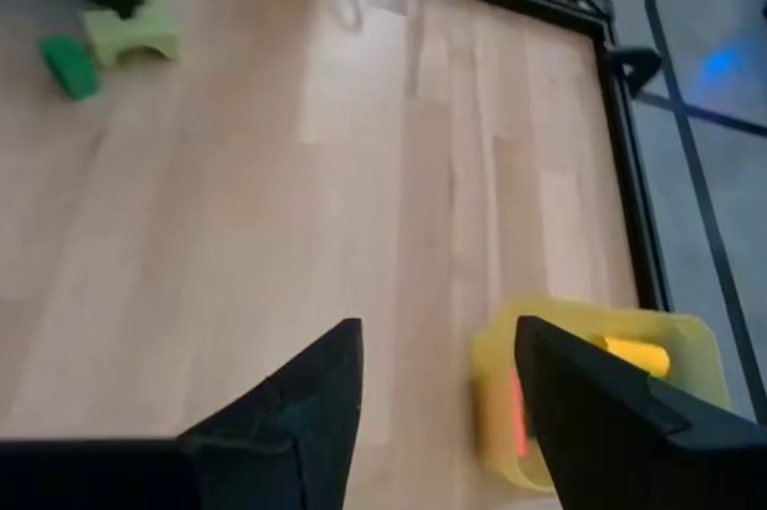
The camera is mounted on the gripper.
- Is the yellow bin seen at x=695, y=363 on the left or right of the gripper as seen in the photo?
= right
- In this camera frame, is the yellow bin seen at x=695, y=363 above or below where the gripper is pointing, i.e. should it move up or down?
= down
